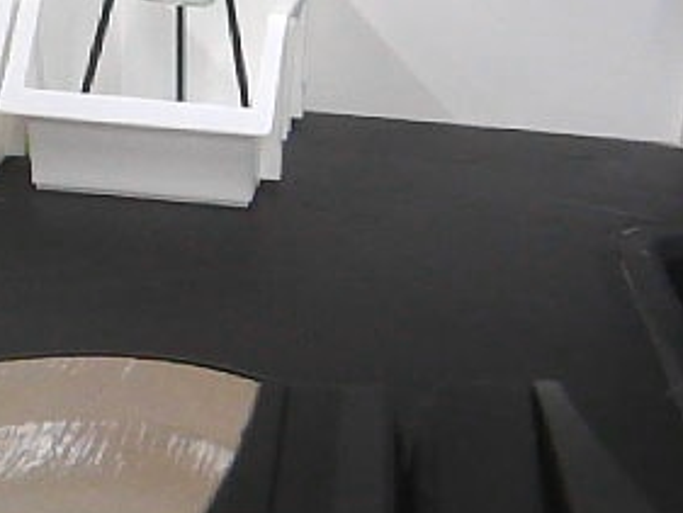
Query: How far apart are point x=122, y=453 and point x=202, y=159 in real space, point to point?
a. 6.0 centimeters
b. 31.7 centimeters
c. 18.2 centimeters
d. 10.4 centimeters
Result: b
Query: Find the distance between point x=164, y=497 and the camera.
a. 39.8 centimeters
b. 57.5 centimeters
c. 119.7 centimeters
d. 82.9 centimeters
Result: a
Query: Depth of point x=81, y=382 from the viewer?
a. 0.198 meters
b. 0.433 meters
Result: b
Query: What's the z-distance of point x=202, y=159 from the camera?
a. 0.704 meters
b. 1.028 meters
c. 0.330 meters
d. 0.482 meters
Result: a
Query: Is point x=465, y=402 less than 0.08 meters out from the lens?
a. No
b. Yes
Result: a
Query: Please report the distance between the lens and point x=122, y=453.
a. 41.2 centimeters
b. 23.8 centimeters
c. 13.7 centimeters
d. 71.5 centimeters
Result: a
